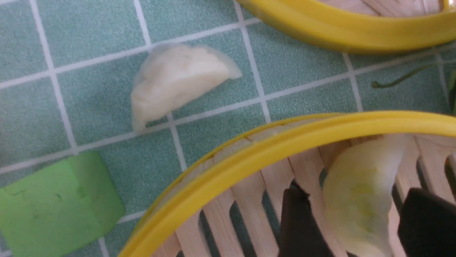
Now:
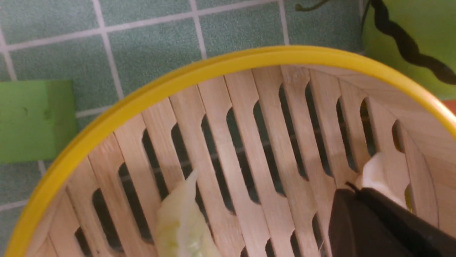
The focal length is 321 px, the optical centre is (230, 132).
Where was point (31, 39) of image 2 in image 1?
[103, 138]
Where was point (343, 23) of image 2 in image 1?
[424, 93]
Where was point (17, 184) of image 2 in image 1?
out of view
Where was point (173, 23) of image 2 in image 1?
[241, 110]
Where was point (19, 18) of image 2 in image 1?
[91, 118]
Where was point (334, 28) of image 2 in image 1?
[414, 100]
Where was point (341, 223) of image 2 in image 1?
on the gripper
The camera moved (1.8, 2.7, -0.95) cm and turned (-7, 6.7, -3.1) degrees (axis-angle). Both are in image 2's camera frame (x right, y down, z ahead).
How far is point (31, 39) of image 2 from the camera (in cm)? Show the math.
Same point in image 1: (103, 138)
Lens distortion: small
Corrected for the turn = (103, 138) rotated by (7, -6.7, 3.1) degrees = (57, 89)
Disparity in y = 89 - 39 = 50 px
Pixels from centre = 89 - 132 = -43 px
Depth = (focal length · move down - pixels from centre · move ahead) / disparity = (321 · 2.7 - (-43) · (-0.95)) / 50 = (866.7 - 40.85) / 50 = 825.85 / 50 = 16.5 cm
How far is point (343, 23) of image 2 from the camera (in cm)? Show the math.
Same point in image 1: (424, 93)
Lens distortion: small
Corrected for the turn = (424, 93) rotated by (7, -6.7, 3.1) degrees = (382, 65)
Disparity in y = 65 - 23 = 42 px
Pixels from centre = 65 - 132 = -67 px
Depth = (focal length · move down - pixels from centre · move ahead) / disparity = (321 · 2.7 - (-67) · (-0.95)) / 42 = (866.7 - 63.65) / 42 = 803.05 / 42 = 19.1 cm
